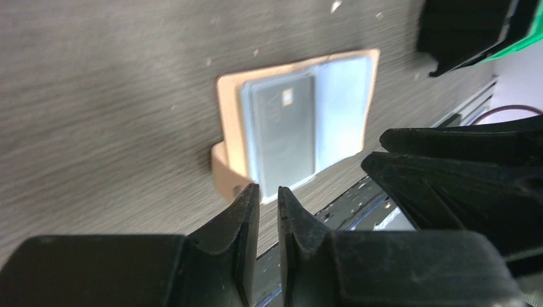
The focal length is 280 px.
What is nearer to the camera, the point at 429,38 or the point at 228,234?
the point at 228,234

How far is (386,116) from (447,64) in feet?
0.264

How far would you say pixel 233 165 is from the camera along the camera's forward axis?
190 millimetres

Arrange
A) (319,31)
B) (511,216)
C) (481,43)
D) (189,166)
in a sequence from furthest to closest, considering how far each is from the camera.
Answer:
1. (481,43)
2. (319,31)
3. (189,166)
4. (511,216)

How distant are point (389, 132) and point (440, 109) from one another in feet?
1.004

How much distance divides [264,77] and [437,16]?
22.6cm

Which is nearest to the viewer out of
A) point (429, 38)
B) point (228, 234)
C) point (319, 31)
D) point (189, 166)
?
point (228, 234)

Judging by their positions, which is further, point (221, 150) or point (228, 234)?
point (221, 150)

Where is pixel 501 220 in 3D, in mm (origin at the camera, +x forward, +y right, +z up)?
(138, 116, -33)

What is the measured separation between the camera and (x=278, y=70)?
18.9cm

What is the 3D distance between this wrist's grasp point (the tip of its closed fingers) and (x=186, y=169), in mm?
56

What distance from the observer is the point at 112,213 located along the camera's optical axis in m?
0.152

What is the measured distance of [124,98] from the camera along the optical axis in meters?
0.137

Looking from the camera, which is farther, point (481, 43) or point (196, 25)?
point (481, 43)

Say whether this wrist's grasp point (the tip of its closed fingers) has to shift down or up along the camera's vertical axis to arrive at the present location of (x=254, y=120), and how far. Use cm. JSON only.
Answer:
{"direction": "up", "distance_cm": 4.1}

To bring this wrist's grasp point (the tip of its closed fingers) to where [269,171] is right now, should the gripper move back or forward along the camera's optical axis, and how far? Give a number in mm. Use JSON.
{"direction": "forward", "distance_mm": 61}

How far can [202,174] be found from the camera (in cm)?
18.2

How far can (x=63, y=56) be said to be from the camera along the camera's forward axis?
0.380 feet

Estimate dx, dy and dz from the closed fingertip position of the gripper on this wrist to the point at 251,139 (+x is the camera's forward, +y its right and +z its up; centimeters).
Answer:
(3.9, -1.1, 2.8)

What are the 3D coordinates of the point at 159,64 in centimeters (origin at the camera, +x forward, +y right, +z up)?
(14.2, -5.8, 4.7)

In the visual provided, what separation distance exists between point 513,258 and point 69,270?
0.175 meters

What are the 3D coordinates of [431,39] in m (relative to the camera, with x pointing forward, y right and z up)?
(0.299, 0.175, 0.126)

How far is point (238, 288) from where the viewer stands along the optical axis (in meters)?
0.068

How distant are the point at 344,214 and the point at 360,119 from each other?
12.8 cm

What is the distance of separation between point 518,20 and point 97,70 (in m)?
0.430

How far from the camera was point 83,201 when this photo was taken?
0.459 ft

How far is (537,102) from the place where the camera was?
0.562m
